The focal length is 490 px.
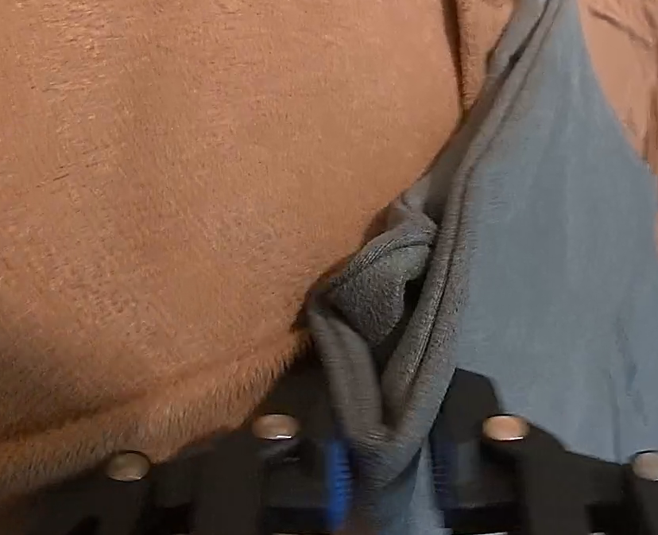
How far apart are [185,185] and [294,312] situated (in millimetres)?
38

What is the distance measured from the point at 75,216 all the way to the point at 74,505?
48mm

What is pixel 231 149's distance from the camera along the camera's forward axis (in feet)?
0.325

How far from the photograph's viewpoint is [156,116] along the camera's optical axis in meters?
0.087

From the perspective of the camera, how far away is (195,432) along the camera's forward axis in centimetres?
9.2

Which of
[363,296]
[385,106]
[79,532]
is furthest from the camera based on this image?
[385,106]

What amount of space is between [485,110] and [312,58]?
0.075m

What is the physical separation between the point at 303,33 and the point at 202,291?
0.222ft

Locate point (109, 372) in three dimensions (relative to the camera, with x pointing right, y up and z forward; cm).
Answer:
(-4.0, -2.0, 8.1)

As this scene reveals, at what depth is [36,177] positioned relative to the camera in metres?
0.071

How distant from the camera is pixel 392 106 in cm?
13.6

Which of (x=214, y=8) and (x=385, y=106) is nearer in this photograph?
(x=214, y=8)

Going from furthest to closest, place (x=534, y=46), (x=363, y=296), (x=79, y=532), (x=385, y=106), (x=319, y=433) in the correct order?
(x=534, y=46)
(x=385, y=106)
(x=363, y=296)
(x=319, y=433)
(x=79, y=532)

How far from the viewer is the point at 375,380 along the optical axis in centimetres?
9.9

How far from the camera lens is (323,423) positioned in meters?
0.087

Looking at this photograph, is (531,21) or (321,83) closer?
(321,83)

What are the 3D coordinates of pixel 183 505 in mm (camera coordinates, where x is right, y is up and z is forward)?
(-24, -39, 70)

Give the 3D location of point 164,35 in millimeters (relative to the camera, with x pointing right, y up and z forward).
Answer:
(-34, 45, 86)

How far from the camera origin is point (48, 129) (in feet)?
0.235

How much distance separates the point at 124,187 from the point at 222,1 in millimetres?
47

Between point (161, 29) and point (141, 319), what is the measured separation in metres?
0.057

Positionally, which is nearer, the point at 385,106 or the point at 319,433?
the point at 319,433

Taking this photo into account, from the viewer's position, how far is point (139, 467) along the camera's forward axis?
0.242 feet
